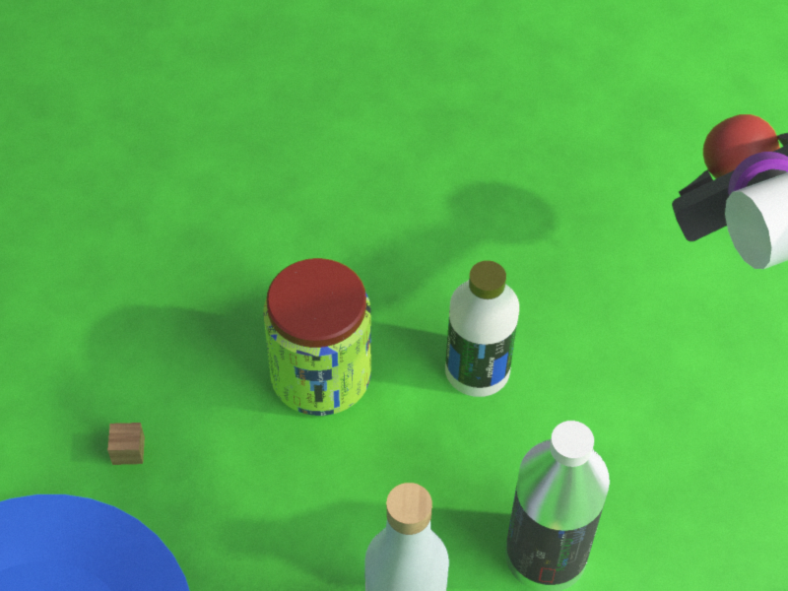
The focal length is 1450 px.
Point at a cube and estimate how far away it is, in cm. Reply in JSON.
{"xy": [126, 443], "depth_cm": 121.4}
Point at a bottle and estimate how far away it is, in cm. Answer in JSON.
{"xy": [557, 509], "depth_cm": 105.6}
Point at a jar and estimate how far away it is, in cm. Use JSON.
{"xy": [318, 336], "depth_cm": 116.2}
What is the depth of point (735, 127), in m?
1.192
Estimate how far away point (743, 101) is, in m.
1.475
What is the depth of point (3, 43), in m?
1.510
